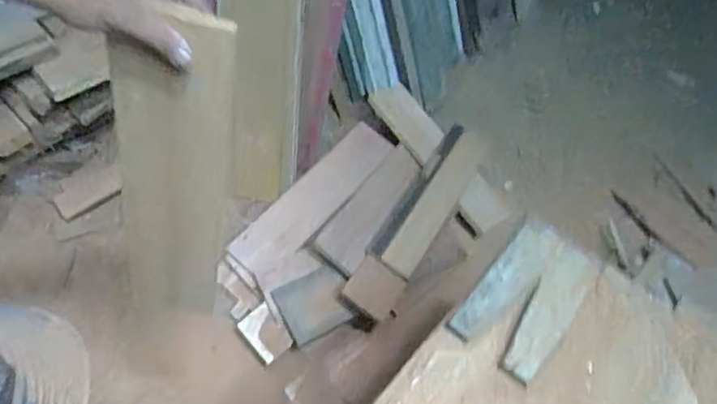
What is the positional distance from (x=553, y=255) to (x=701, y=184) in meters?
0.926

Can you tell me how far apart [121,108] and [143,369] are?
24.40 inches

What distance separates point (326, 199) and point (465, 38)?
0.566 meters

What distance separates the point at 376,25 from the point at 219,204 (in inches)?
23.82

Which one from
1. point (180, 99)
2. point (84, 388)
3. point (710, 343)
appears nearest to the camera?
point (84, 388)

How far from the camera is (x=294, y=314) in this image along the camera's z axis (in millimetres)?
1319

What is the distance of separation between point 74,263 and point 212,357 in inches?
17.04

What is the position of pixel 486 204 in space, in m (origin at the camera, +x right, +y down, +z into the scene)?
(0.303, 0.007, 1.449)

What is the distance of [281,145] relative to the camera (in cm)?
149.9

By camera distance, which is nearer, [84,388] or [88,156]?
[84,388]

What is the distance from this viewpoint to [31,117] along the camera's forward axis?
4.374ft

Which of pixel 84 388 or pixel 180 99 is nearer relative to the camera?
pixel 84 388

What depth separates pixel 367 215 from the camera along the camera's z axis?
4.510 feet

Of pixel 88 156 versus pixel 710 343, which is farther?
pixel 88 156

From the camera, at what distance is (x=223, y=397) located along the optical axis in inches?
51.84

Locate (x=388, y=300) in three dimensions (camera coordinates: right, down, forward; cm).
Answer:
(6.2, 20.5, 126.8)

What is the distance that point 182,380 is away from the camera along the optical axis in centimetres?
134.9

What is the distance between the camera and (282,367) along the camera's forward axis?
132.7 centimetres

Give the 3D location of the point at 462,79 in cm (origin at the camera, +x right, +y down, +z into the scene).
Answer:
(27.8, -32.6, 162.9)

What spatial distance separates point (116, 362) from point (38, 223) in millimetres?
412

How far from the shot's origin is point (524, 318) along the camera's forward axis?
73.6 cm

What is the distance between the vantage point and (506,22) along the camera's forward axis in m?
1.583

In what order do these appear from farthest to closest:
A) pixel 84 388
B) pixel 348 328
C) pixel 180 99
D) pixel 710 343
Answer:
pixel 180 99, pixel 348 328, pixel 710 343, pixel 84 388
